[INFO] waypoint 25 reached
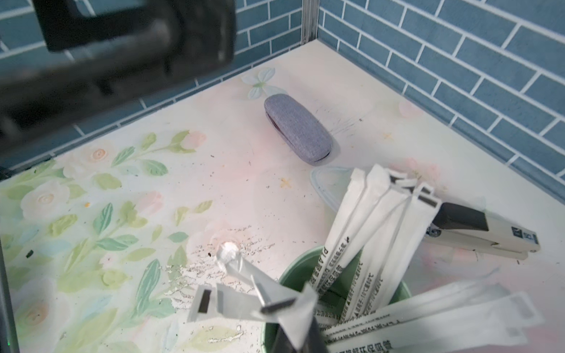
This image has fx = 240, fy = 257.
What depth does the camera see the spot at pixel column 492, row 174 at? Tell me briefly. Estimated at 41.3 centimeters.
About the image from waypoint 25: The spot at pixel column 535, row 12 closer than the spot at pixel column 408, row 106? yes
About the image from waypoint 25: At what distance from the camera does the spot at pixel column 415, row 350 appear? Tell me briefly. Roughly 14.5 centimeters.
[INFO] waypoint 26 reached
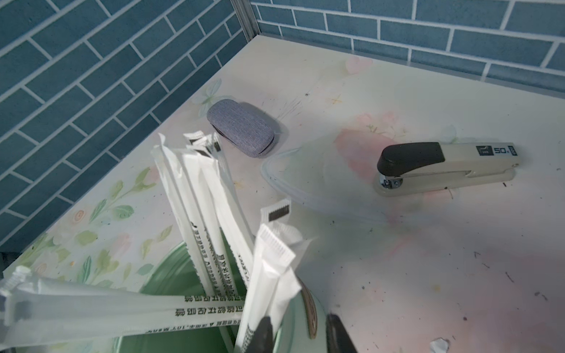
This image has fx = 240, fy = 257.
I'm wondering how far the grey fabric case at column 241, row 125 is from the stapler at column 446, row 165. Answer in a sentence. They're about 29.9 centimeters apart.
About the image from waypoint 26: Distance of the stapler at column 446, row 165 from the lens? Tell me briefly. 26.5 centimeters, roughly.
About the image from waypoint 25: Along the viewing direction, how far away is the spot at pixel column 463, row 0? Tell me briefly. Somewhere near 40.2 centimeters.
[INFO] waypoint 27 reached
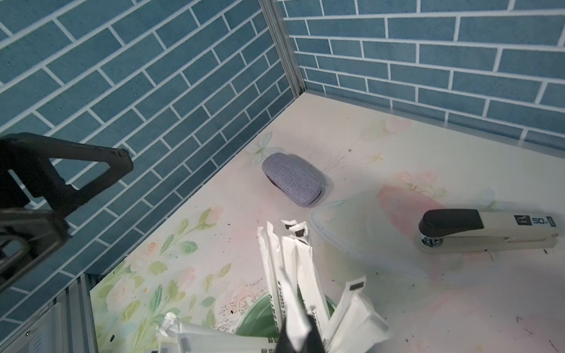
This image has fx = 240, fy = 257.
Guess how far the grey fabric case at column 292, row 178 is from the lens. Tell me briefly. Around 47.4 centimeters.
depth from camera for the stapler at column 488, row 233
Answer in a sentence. Its depth is about 28.6 centimeters.
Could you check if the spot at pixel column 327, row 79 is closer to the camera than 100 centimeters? yes
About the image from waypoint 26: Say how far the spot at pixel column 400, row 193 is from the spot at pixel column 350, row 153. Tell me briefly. Roughly 9.2 centimeters.
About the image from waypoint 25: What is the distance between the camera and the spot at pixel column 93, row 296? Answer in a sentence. That's 31.4 centimeters.
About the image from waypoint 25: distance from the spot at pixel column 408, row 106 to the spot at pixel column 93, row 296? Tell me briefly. ~60.8 centimeters
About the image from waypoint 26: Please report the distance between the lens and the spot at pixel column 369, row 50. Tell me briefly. Roughly 50.1 centimeters from the viewpoint.
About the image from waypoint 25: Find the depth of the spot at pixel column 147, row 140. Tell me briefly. 45.7 centimeters, roughly.
